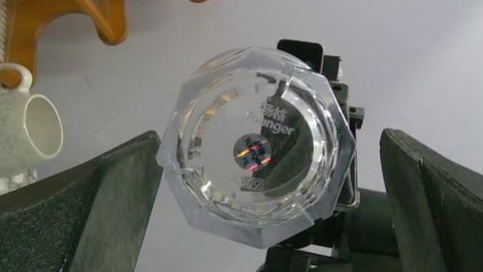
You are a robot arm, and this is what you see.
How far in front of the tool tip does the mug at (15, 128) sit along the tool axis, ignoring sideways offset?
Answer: 157 mm
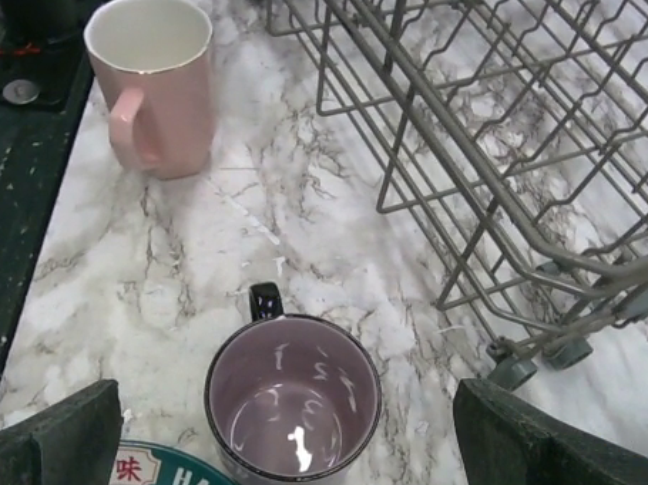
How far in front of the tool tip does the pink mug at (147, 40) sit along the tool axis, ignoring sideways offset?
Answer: 327 mm
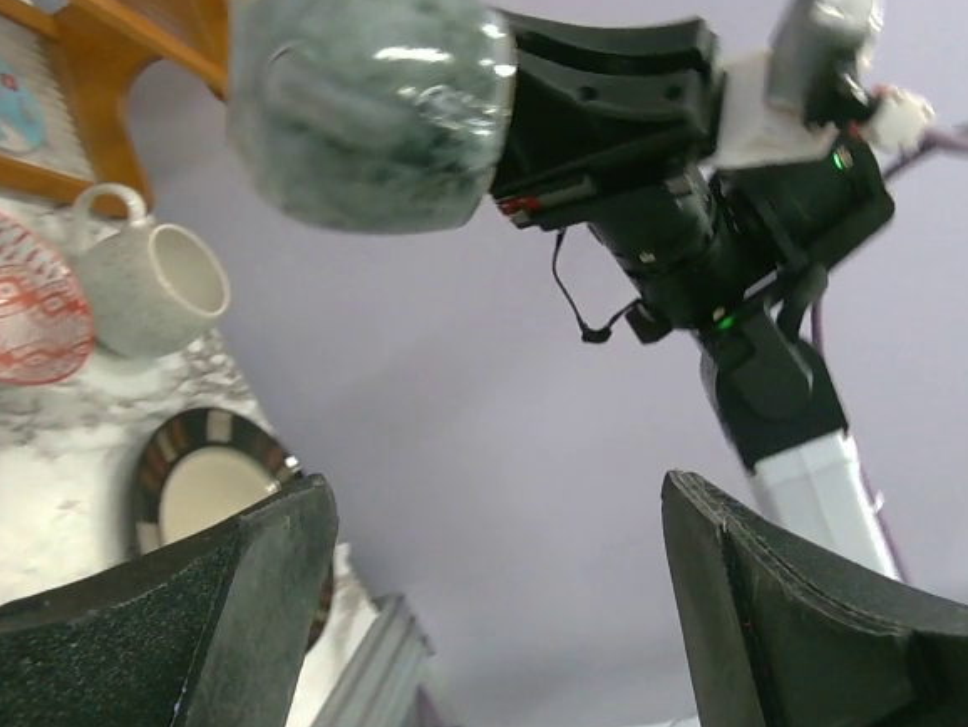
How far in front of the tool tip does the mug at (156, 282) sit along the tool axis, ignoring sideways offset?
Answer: 291 mm
